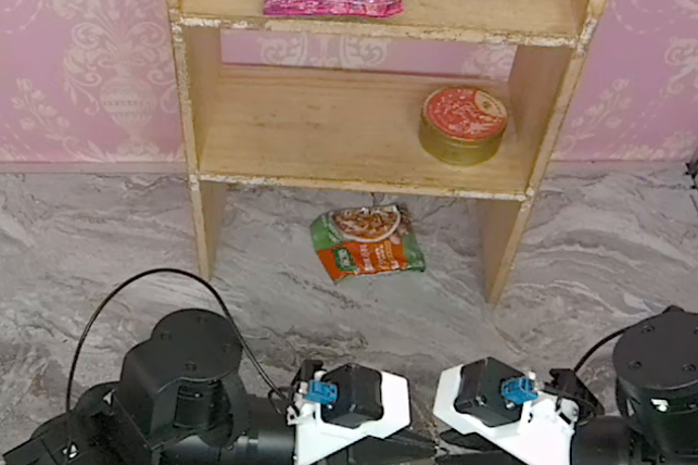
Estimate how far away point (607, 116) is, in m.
1.204
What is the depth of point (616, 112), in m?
1.195
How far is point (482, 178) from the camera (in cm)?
93.0
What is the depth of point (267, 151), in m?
0.963
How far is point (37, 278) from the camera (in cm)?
110.4
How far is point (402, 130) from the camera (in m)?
0.982
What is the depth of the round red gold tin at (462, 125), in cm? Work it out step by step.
Endpoints: (450, 164), (473, 86)
Real span ≈ 10.1 cm
Apparent span = √((473 - 450)² + (164 - 86)²) = 81 px
Focal length ≈ 810 px
Depth = focal length · real span / apparent span = 810 · 10.1 / 81 = 101.0 cm
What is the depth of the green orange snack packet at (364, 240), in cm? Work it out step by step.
Endpoints: (314, 244), (413, 235)
Real span ≈ 13.7 cm
Apparent span = √((413 - 314)² + (244 - 235)²) = 99 px
Depth = focal length · real span / apparent span = 810 · 13.7 / 99 = 112.1 cm
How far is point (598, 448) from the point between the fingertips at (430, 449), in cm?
13.1
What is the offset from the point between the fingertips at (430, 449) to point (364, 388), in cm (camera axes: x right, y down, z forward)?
-5.9, -6.3, -10.6
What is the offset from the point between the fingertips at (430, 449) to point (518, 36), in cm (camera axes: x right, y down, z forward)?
11.6, -34.2, 17.6
